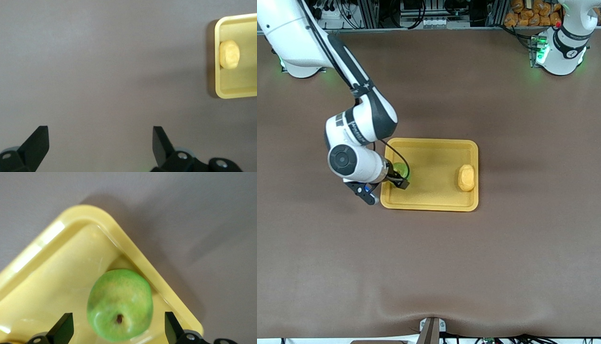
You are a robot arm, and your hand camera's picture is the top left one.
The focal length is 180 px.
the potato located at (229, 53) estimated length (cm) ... 9.1
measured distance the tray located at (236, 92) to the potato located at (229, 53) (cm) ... 14.5
